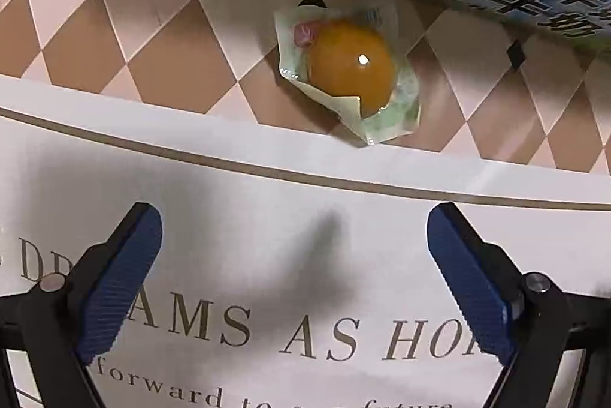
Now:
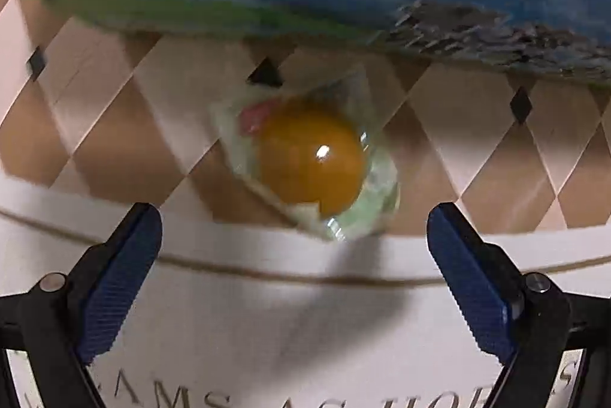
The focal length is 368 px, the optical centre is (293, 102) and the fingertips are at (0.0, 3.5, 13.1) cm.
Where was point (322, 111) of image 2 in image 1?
[362, 28]
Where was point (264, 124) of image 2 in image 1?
[314, 36]
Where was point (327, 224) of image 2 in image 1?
[362, 124]
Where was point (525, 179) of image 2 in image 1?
[520, 114]
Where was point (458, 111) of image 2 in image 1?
[466, 49]
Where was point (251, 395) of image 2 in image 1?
[272, 307]
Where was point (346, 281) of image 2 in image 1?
[370, 188]
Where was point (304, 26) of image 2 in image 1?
out of view
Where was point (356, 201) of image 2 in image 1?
[385, 109]
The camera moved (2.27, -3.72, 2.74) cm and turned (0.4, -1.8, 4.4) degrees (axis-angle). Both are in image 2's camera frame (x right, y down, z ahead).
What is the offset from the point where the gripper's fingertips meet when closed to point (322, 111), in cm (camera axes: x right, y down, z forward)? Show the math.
Match in image 1: (362, 28)
Lens distortion: small
With the camera's turn undone = (362, 28) rotated by (-0.4, 1.8, -4.4) degrees = (368, 25)
Parallax in y = 25 - 111 = -86 px
Pixels from centre = 25 - 102 = -77 px
Depth = (focal length · move down - pixels from centre · move ahead) / parallax = (368 · (-3.72) - (-77) · 2.74) / (-86) = (-1368.96 - (-210.98)) / (-86) = -1157.98 / (-86) = 13.5 cm
Right of the camera = (x - centre x) · depth / focal length = (322 - 293) · 13.5 / 368 = 1.1 cm
Down from the camera = (y - centre y) · depth / focal length = (111 - 102) · 13.5 / 368 = 0.3 cm
Offset = (right, down, depth) - fingertips = (1.1, 0.3, 13.5) - (0.0, 3.5, 13.1) = (1.1, -3.2, 0.4) cm
Between the fingers? no
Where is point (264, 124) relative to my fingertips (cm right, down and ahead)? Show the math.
Match in image 1: (314, 36)
Lens distortion: small
With the camera's turn undone = (314, 36) rotated by (-0.4, 1.8, -4.4) degrees = (321, 37)
Parallax in y = 37 - 124 = -87 px
Pixels from centre = 37 - 102 = -65 px
Depth = (focal length · move down - pixels from centre · move ahead) / parallax = (368 · (-3.72) - (-65) · 2.74) / (-87) = (-1368.96 - (-178.1)) / (-87) = -1190.86 / (-87) = 13.7 cm
Right of the camera = (x - centre x) · depth / focal length = (264 - 293) · 13.7 / 368 = -1.1 cm
Down from the camera = (y - centre y) · depth / focal length = (124 - 102) · 13.7 / 368 = 0.8 cm
Offset = (right, down, depth) - fingertips = (-1.1, 0.8, 13.7) - (0.0, 3.5, 13.1) = (-1.1, -2.7, 0.6) cm
Between the fingers? no
